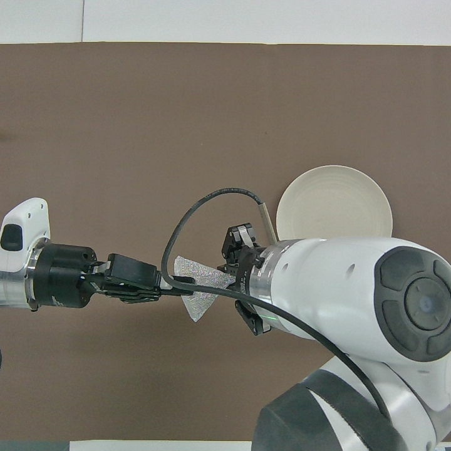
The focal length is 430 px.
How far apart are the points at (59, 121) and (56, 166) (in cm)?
9.4
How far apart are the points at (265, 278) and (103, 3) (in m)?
0.824
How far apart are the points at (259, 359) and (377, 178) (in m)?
0.429
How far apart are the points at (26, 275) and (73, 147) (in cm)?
46.5
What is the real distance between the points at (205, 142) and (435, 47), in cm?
52.2
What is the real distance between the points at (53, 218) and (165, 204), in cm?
22.1
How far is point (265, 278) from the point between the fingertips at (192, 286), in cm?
18.4
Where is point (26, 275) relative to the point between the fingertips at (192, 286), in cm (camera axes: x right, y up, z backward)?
-17.8, 1.9, 5.0
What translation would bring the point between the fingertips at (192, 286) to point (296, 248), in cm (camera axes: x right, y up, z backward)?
11.5, 5.6, 17.0
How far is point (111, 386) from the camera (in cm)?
81.9
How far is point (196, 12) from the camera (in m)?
0.912
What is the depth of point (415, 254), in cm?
27.0
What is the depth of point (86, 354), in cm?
82.6
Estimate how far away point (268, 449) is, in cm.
28.7
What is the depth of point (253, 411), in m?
0.816
